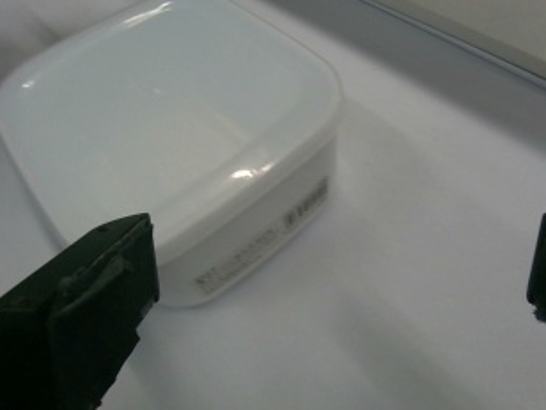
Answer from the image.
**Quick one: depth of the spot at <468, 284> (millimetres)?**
From the viewpoint of this photo, the spot at <468, 284> is 158 mm away.

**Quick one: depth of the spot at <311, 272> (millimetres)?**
From the viewpoint of this photo, the spot at <311, 272> is 173 mm away.

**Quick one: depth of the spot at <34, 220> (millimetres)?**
From the viewpoint of this photo, the spot at <34, 220> is 211 mm away.

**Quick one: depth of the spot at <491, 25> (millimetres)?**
From the viewpoint of this photo, the spot at <491, 25> is 215 mm away.

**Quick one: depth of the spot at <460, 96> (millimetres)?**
From the viewpoint of this photo, the spot at <460, 96> is 213 mm away.

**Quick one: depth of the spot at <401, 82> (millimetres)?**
From the viewpoint of this photo, the spot at <401, 82> is 225 mm away.

